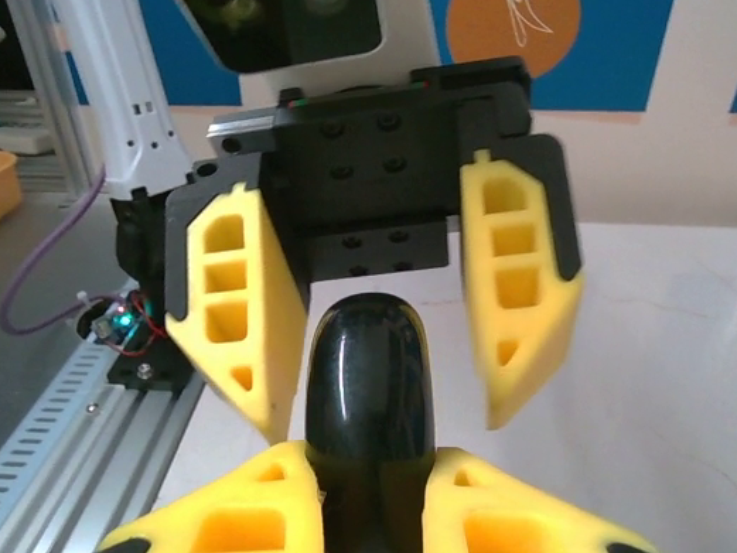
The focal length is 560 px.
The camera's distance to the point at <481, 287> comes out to 13.0 cm.
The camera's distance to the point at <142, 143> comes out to 43.5 cm.
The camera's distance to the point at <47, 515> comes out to 37.6 cm.
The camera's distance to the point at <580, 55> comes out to 69.4 cm.
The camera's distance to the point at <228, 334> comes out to 14.1 cm.
